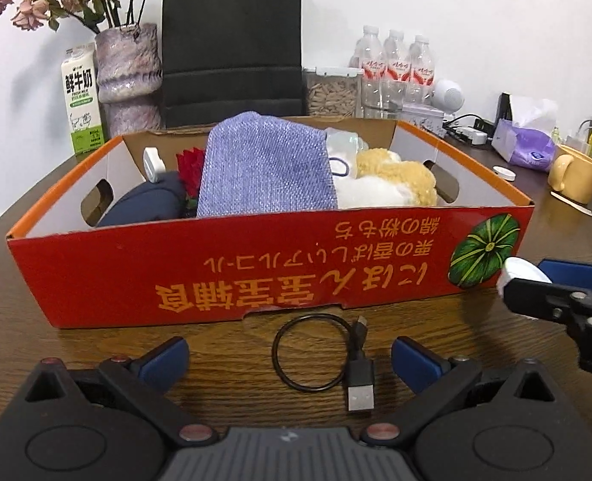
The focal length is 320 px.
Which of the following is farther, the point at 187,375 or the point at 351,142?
the point at 351,142

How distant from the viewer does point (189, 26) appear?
0.447 m

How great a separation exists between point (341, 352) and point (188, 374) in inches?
3.17

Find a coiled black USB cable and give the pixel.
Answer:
[318,354]

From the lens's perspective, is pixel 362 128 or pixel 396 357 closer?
pixel 396 357

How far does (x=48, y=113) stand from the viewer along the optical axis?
1.810 ft

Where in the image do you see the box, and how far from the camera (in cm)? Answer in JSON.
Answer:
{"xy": [251, 273], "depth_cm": 15.5}

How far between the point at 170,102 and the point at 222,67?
11.3 centimetres

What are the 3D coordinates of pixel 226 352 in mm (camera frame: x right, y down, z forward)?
(-37, 59, 158)

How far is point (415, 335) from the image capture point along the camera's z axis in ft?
0.557

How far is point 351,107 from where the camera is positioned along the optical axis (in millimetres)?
566

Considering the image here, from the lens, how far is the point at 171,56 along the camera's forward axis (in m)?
0.470

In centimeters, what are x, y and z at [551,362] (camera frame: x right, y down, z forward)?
(16.4, 7.4, 14.4)

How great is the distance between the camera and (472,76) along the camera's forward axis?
63.4 centimetres

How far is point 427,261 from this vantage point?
0.564ft

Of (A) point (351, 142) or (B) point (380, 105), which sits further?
(B) point (380, 105)

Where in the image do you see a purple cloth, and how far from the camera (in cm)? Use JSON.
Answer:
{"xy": [262, 171], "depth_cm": 19.6}

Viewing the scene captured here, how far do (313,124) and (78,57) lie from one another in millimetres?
511

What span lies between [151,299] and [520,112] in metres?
0.688

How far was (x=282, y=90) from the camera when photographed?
52.6 cm
